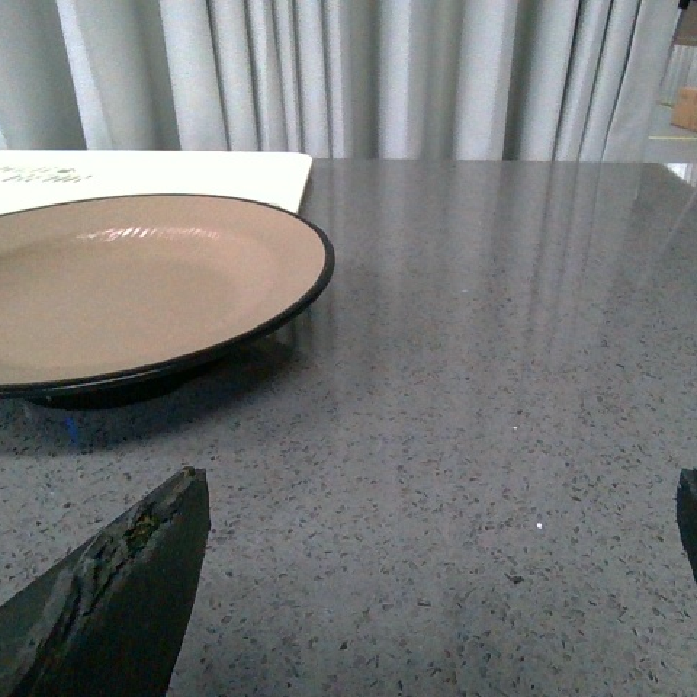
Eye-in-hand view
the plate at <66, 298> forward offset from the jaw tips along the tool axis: 19.9 cm
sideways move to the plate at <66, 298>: 17.3 cm to the left
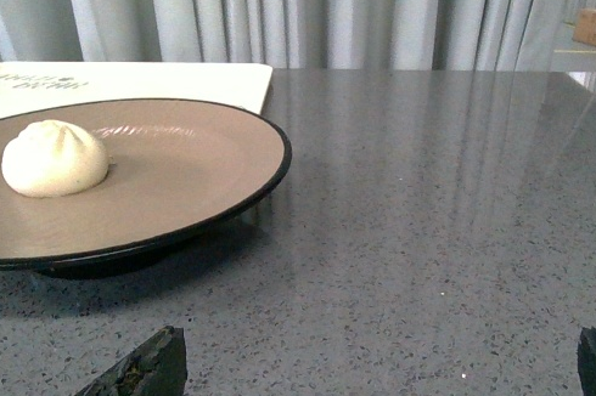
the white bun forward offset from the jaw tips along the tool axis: 18.4 cm
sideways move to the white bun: 16.7 cm to the left
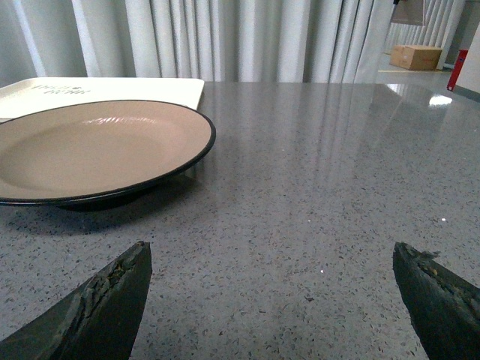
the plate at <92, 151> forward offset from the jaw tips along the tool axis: 20.6 cm
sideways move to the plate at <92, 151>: 16.1 cm to the left
